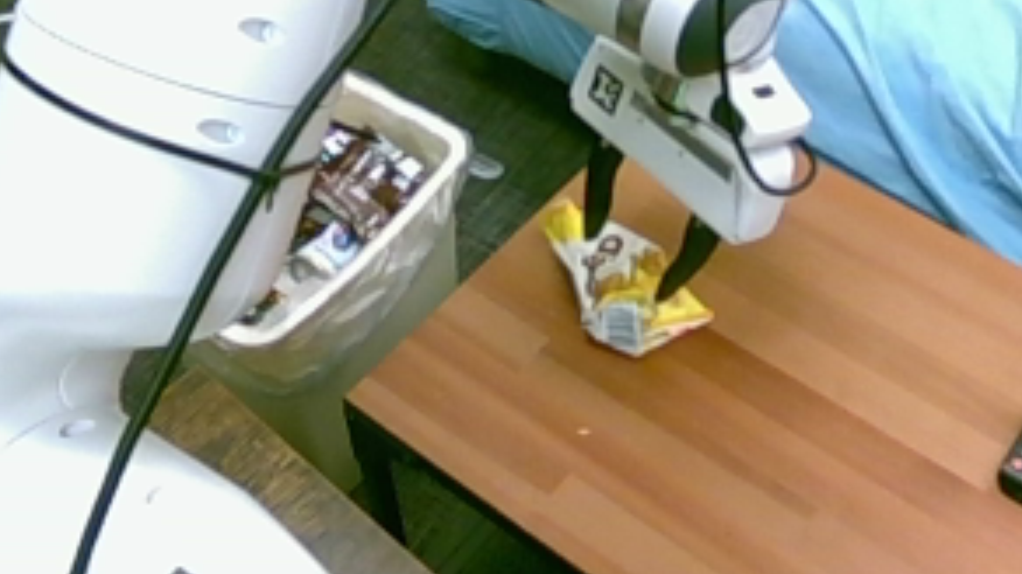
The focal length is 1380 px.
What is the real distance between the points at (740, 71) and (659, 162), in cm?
10.7
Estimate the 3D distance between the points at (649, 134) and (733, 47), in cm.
17.7
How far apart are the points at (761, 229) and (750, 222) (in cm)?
1.8
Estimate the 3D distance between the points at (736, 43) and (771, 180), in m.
0.13
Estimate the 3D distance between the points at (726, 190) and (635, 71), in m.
0.12
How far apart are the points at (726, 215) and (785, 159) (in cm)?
5.9
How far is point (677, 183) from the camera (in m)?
1.02
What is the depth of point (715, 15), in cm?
84.7
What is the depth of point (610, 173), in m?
1.09
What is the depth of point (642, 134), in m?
1.04
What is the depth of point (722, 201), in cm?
99.0
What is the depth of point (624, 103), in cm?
105.1
